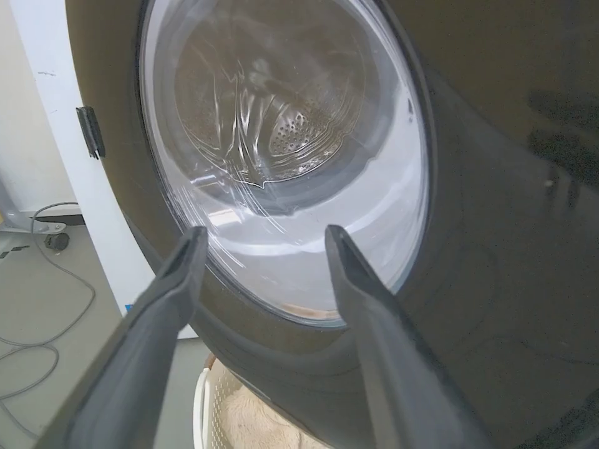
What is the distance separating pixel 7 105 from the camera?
751mm

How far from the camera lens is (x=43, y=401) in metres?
0.518

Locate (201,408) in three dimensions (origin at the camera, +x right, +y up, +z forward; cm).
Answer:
(-12.5, -23.5, 37.7)

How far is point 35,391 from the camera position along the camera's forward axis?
0.531 m

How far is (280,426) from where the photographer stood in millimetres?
424

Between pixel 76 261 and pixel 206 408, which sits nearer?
pixel 206 408

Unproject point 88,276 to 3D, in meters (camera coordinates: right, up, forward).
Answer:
(-0.589, -0.147, 0.792)

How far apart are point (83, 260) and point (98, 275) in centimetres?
10.8

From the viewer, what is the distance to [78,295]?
2.412 feet

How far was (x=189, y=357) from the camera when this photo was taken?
0.605 meters

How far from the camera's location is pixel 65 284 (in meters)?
0.767

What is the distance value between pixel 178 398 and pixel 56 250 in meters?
0.681

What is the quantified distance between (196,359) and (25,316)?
0.471 m

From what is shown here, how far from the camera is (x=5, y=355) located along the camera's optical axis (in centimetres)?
58.6

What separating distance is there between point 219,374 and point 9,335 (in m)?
0.579

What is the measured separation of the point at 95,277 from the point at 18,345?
0.228m

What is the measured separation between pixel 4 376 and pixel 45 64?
2.074 feet

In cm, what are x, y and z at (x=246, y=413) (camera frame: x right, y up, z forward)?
(-7.7, -26.9, 42.6)

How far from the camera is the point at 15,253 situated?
0.869 metres
